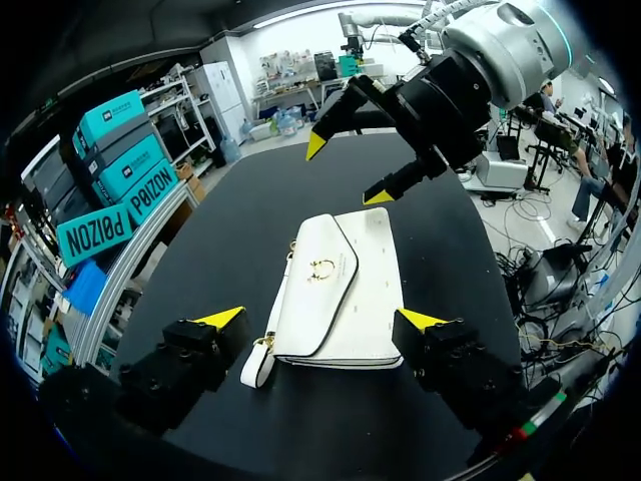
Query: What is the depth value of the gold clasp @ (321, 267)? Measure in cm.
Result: Roughly 23.8 centimetres from the viewpoint.
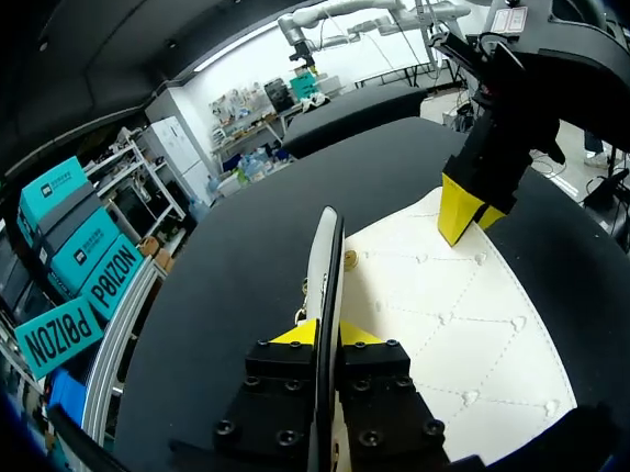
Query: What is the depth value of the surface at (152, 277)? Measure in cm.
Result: Roughly 76.1 centimetres from the viewpoint.
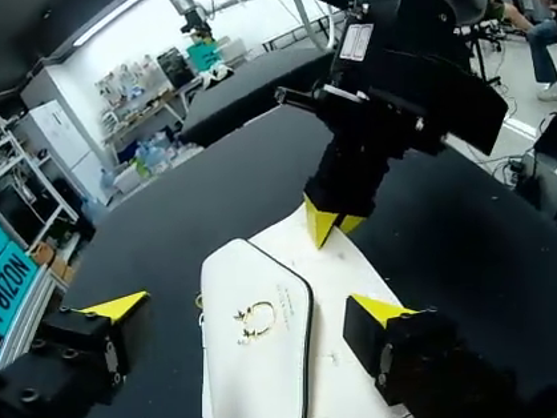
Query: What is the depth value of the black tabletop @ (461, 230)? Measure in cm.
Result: Roughly 20.3 centimetres from the viewpoint.
